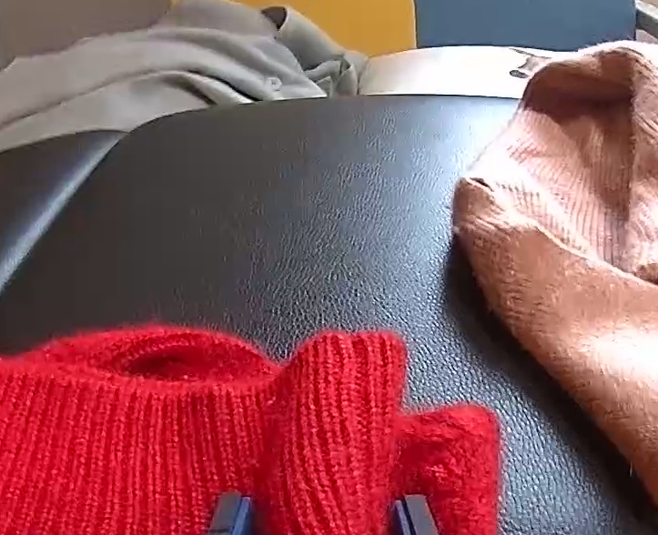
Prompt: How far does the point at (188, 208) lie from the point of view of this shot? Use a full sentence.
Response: The point at (188, 208) is at a depth of 292 mm.

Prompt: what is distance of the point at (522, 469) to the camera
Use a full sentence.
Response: The point at (522, 469) appears at a camera distance of 151 mm.

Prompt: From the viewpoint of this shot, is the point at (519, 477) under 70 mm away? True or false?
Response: False

